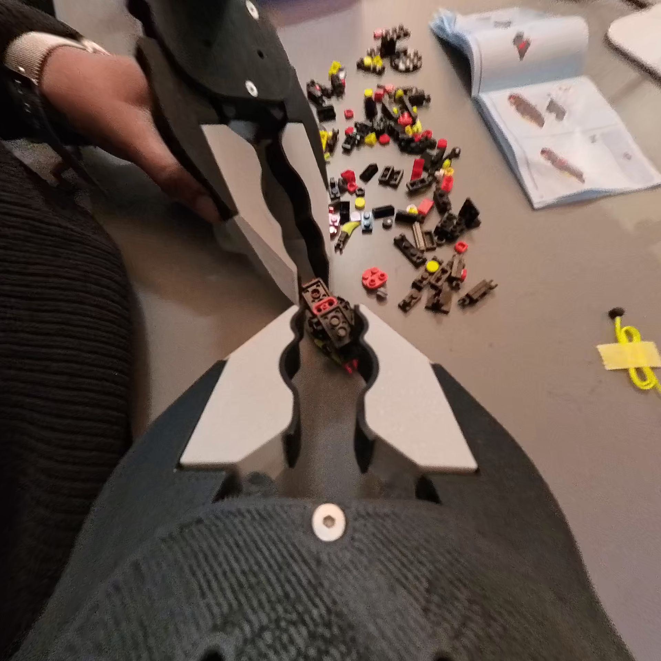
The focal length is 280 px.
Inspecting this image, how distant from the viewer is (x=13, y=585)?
4.63 inches

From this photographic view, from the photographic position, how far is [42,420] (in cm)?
13.2

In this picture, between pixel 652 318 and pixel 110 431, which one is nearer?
pixel 110 431

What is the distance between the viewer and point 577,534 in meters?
0.142

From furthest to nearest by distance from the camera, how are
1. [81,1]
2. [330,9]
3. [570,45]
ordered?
[81,1] → [330,9] → [570,45]

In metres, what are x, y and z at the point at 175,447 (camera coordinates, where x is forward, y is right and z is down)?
(0.066, -0.037, 0.028)

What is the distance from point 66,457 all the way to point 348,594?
6.45 inches

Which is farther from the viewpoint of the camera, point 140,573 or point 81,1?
point 81,1

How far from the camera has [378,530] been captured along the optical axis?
0.160ft

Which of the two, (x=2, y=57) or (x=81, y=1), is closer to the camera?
(x=2, y=57)

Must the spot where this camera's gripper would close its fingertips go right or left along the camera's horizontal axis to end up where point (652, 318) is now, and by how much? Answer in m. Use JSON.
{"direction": "right", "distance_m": 0.209}

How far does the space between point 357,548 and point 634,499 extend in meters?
0.192

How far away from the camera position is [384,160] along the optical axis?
0.779 feet

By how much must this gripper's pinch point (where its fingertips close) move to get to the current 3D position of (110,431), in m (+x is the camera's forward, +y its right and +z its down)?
(0.000, -0.121, 0.070)

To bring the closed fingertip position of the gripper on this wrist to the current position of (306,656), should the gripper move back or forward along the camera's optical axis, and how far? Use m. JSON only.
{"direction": "back", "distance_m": 0.116}

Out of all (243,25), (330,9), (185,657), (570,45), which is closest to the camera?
(185,657)

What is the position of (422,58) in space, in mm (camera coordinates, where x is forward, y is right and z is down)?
(283, 94, -277)

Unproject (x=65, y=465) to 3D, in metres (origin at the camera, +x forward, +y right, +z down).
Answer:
(0.135, -0.129, 0.066)

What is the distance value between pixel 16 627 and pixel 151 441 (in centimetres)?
14.1

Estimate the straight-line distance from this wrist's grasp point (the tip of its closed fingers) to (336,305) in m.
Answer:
0.015

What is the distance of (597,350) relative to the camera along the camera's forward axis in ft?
0.573

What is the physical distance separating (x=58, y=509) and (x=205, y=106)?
20.2 centimetres

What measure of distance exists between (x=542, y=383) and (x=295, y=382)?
0.152 m

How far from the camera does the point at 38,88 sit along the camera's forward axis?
15.5cm

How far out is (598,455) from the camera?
0.506 ft

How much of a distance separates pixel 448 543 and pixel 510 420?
0.475 feet

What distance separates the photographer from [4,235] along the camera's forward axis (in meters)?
0.134
